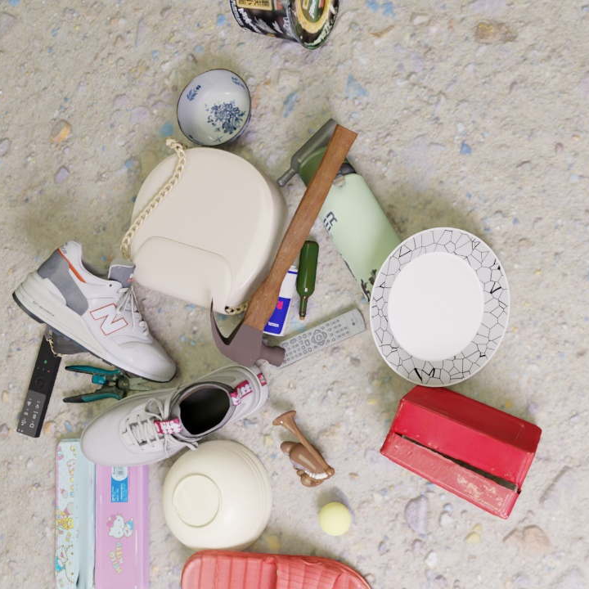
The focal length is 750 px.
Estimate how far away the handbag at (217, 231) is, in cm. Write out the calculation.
Edges: (231, 153), (181, 300)
True span across the view ≈ 21.0 cm
Span in the image = √((231 − 181)² + (300 − 153)²) = 155 px
Distance = focal length × true span ÷ span in the image = 750 × 21.0 ÷ 155 = 101.6 cm
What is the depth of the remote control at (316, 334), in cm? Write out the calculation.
Edges: (278, 366), (366, 326)
True span across the view ≈ 12.6 cm
Span in the image = √((366 − 278)² + (366 − 326)²) = 97 px
Distance = focal length × true span ÷ span in the image = 750 × 12.6 ÷ 97 = 97.4 cm
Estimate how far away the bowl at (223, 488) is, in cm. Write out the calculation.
Edges: (217, 439), (217, 549)
True span across the view ≈ 14.1 cm
Span in the image = 549 − 439 = 110 px
Distance = focal length × true span ÷ span in the image = 750 × 14.1 ÷ 110 = 96.1 cm
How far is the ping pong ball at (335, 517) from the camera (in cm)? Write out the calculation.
Edges: (334, 501), (334, 536)
True span across the view ≈ 4.3 cm
Span in the image = 536 − 501 = 35 px
Distance = focal length × true span ÷ span in the image = 750 × 4.3 ÷ 35 = 92.1 cm
